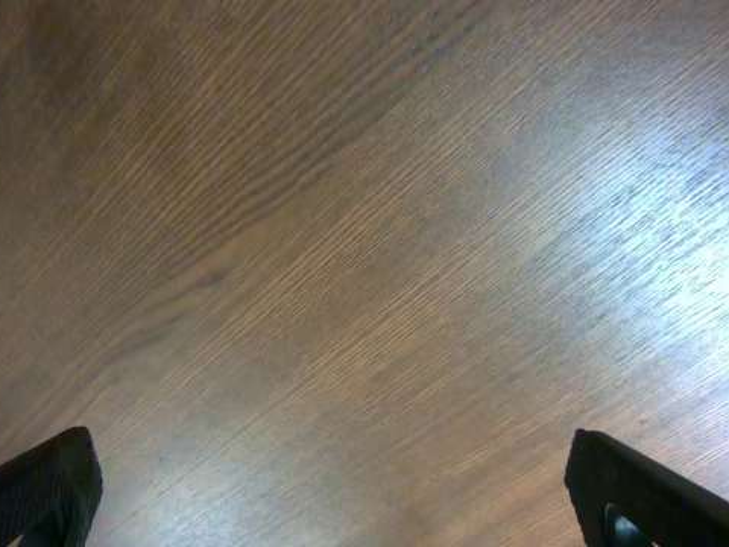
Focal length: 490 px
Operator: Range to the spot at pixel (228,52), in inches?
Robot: 8.2 in
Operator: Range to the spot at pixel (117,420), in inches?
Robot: 11.3 in
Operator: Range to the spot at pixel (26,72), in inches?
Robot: 8.2 in
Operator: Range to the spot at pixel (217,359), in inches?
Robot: 10.6 in
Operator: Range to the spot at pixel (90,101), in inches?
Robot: 8.4 in
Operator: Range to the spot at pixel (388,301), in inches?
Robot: 10.1 in
